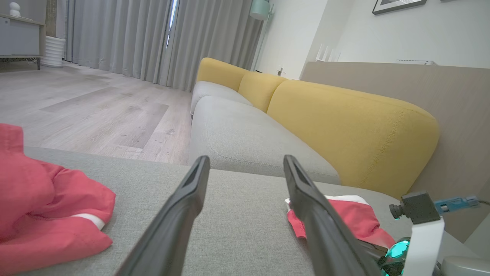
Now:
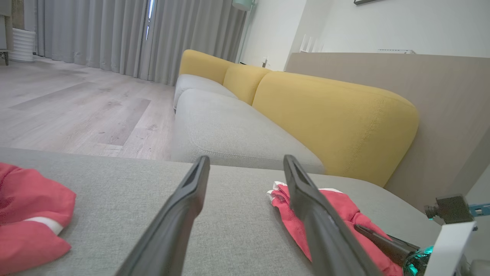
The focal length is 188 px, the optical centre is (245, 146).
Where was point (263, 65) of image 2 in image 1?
[278, 73]
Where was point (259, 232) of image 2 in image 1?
[278, 238]
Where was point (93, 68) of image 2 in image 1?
[116, 74]
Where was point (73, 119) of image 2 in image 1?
[98, 121]
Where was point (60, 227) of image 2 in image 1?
[103, 224]
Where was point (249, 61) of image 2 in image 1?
[265, 69]
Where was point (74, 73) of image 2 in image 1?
[99, 78]
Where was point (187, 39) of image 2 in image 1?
[205, 47]
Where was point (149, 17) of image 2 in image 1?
[170, 27]
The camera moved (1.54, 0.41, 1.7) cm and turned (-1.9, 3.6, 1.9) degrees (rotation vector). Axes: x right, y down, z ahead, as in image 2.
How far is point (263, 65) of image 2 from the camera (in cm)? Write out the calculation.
Match in image 1: (278, 73)
Lens distortion: small
Without the rotation = (278, 73) rotated by (1.9, -3.6, -1.9) degrees = (264, 66)
Parallax in x = 264 - 263 = 1 px, too small to triangulate
Depth by eye: about 228.4 cm
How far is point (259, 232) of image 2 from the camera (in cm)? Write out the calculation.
Match in image 1: (278, 238)
Lens distortion: small
Without the rotation = (278, 238) rotated by (1.9, -3.6, -1.9) degrees = (268, 229)
Parallax in x = 268 - 259 = 9 px, too small to triangulate
Depth by eye: about 24.6 cm
